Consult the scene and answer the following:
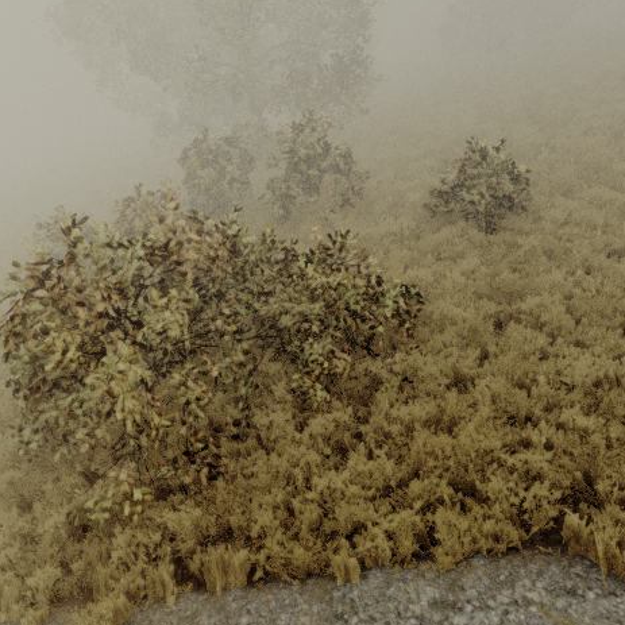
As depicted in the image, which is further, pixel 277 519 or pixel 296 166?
pixel 296 166

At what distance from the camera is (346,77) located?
20.5 m

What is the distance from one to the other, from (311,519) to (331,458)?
0.90m

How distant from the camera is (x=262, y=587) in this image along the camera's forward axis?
14.2ft

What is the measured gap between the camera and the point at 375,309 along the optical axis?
6.02m

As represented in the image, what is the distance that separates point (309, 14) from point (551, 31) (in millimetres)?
31433

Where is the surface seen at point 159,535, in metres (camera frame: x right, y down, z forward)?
(-1.81, 2.64, 4.87)

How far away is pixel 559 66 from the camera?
2812 cm

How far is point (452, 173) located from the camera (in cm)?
1098

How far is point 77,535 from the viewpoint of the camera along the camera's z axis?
5.52 meters

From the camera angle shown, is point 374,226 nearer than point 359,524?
No

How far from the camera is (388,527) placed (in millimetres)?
4597

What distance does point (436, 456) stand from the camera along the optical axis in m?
5.55

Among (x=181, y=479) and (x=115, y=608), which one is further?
(x=181, y=479)

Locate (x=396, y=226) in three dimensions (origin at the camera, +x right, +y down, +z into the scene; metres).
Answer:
(2.08, -2.16, 11.28)

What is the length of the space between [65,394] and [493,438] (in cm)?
505

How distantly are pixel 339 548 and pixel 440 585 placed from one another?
112 centimetres

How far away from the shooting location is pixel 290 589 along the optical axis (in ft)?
13.9

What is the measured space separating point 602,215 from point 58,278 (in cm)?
1049

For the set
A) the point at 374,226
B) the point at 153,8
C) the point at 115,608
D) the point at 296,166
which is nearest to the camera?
the point at 115,608

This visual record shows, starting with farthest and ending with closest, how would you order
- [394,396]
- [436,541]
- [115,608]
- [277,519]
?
[394,396], [277,519], [436,541], [115,608]
